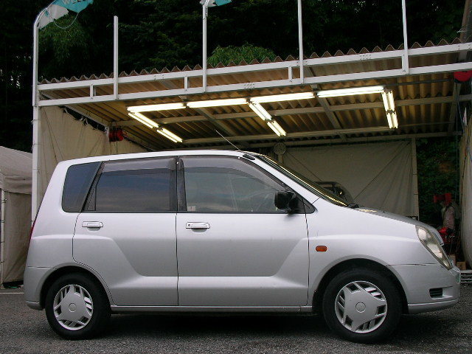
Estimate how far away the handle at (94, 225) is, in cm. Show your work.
Endpoints: (82, 225), (103, 225)
Physical span ~ 18.4 cm
Span in pixels = 103 - 82 = 21 px
Focal length ~ 640 px
Distance = focal length * physical span / span in pixels = 640 * 18.4 / 21 = 560.8 cm
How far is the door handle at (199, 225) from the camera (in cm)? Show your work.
Endpoints: (185, 225), (209, 225)
Physical span ~ 19.6 cm
Span in pixels = 209 - 185 = 24 px
Distance = focal length * physical span / span in pixels = 640 * 19.6 / 24 = 522.7 cm
